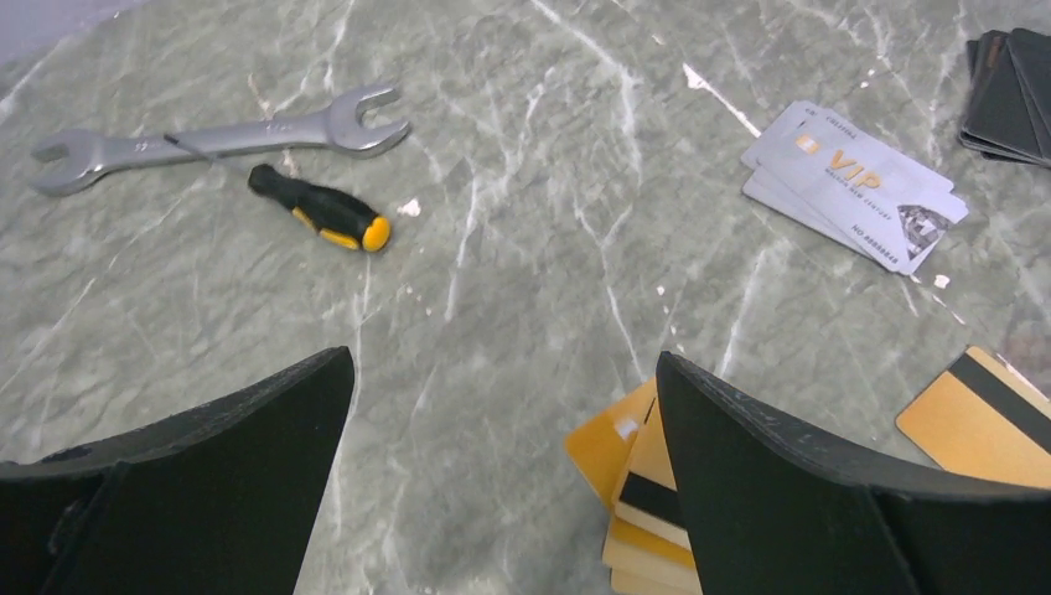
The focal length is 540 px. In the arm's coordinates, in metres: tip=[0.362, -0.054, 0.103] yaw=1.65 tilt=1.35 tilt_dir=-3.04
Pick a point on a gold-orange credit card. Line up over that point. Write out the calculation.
Gold-orange credit card: pixel (976, 420)
Spot straight below the gripper: (532, 435)
Gap right in the picture: about 0.183 m
Gap up in the picture: about 0.003 m
Picture right, in the arm's axes = (cos(yaw), sin(yaw)) = (cos(1.65), sin(1.65)) = (-0.079, 0.997)
Picture up, in the arm's axes = (-sin(yaw), cos(yaw)) = (-0.997, -0.079)
Move = gap right * picture right + gap up * picture up = 0.183 * (-0.079, 0.997) + 0.003 * (-0.997, -0.079) = (-0.017, 0.182) m
Target = tip + move = (0.362, -0.054) + (-0.017, 0.182) = (0.345, 0.128) m
Distance to move = sqrt((-0.017)^2 + 0.182^2) = 0.183 m
Lined up already (within 0.02 m)? 0.183 >= 0.02, so no
